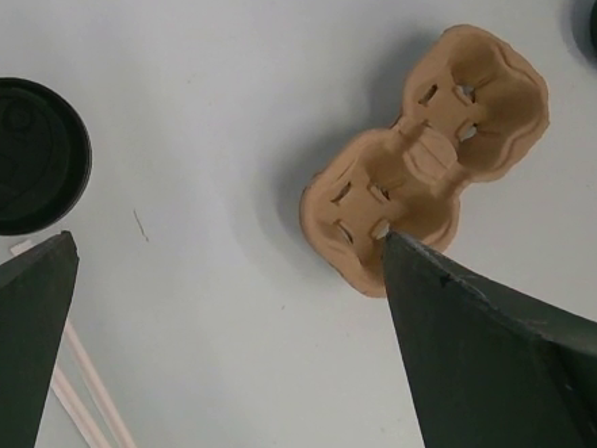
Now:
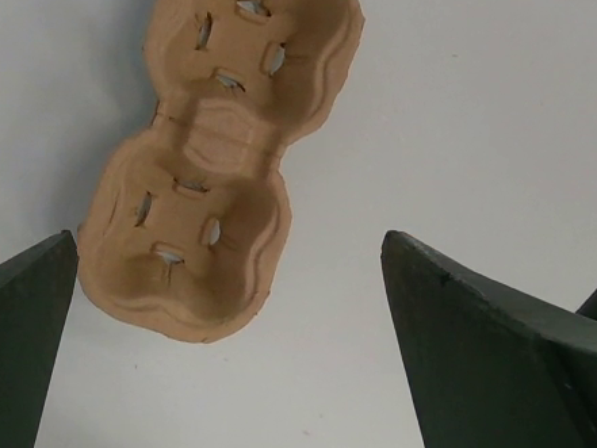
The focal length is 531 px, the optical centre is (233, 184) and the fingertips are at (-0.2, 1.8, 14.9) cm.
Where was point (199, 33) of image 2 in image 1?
[423, 93]
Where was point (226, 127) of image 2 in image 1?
[438, 151]
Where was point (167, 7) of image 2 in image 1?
[430, 61]
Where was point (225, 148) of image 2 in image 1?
[432, 164]
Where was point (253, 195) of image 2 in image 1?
[429, 210]
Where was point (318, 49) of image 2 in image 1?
[510, 131]
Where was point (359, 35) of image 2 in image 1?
[543, 132]
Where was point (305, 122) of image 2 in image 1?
[488, 172]
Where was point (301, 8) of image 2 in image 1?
[500, 104]
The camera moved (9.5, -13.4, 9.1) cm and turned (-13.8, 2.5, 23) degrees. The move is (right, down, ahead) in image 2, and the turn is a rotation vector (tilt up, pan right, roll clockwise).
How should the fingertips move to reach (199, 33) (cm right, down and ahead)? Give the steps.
Same point in image 1: (423, 93)
Lens distortion: small
Corrected for the turn = (423, 93) rotated by (13.8, -2.5, -23) degrees = (333, -112)
Parallax in y = -112 - 33 = -145 px
Pixels from centre = -112 - 184 = -296 px
Depth = (focal length * move down - pixels from centre * move ahead) / parallax = (531 * (-13.4) - (-296) * 9.1) / (-145) = (-7115.4 - (-2693.6)) / (-145) = -4421.8 / (-145) = 30.5 cm
Right of the camera = (x - centre x) * depth / focal length = (199 - 233) * 30.5 / 531 = -2.0 cm
Down from the camera = (y - centre y) * depth / focal length = (33 - 184) * 30.5 / 531 = -8.7 cm
From the fingertips = (right, down, depth) - fingertips = (-2.0, -8.7, 30.5) - (-0.2, 1.8, 14.9) = (-1.8, -10.5, 15.6) cm
If I closed now, would that point be between the fingertips? no
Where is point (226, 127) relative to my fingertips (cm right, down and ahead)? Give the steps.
Same point in image 1: (438, 151)
Lens distortion: small
Corrected for the turn = (438, 151) rotated by (13.8, -2.5, -23) degrees = (368, -56)
Parallax in y = -56 - 127 = -183 px
Pixels from centre = -56 - 184 = -240 px
Depth = (focal length * move down - pixels from centre * move ahead) / parallax = (531 * (-13.4) - (-240) * 9.1) / (-183) = (-7115.4 - (-2184)) / (-183) = -4931.4 / (-183) = 26.9 cm
Right of the camera = (x - centre x) * depth / focal length = (226 - 233) * 26.9 / 531 = -0.4 cm
Down from the camera = (y - centre y) * depth / focal length = (127 - 184) * 26.9 / 531 = -2.9 cm
From the fingertips = (right, down, depth) - fingertips = (-0.4, -2.9, 26.9) - (-0.2, 1.8, 14.9) = (-0.2, -4.7, 12.0) cm
If I closed now, would that point be between the fingertips? no
